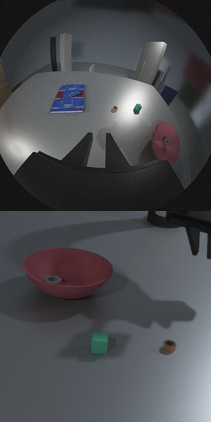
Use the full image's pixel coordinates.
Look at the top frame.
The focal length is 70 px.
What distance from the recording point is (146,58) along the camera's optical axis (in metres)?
1.142

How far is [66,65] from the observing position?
4.559 feet

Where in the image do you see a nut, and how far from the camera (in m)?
[115,107], 0.257 m

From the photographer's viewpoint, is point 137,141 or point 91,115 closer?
point 137,141

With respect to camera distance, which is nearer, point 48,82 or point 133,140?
point 133,140

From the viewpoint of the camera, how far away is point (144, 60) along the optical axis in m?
1.238

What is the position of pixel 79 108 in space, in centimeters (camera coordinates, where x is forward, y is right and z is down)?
(21.9, -8.5, 0.9)

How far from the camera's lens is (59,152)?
123 millimetres

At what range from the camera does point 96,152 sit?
14.6cm

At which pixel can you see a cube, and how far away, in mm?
(138, 107), 256 mm

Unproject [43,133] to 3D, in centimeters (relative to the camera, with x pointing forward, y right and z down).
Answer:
(14.1, -18.0, 8.2)

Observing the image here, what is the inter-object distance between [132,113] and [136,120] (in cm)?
3.2

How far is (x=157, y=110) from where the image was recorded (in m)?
0.294

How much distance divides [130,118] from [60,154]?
0.239 m

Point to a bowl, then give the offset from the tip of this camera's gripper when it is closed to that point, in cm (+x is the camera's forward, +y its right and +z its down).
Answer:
[167,150], offset (5.3, 22.4, 11.3)

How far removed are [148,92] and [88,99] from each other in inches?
14.83

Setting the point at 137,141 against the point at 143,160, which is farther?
the point at 137,141

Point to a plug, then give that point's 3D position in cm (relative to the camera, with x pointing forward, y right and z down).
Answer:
[75,94], at (25.0, -11.2, -4.1)

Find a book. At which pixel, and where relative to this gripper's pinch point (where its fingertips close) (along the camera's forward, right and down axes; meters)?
[67, 101], offset (0.137, -0.125, -0.055)

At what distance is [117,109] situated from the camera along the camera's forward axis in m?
0.247

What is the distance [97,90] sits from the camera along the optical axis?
326mm

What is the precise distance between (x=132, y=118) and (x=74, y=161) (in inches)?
8.98
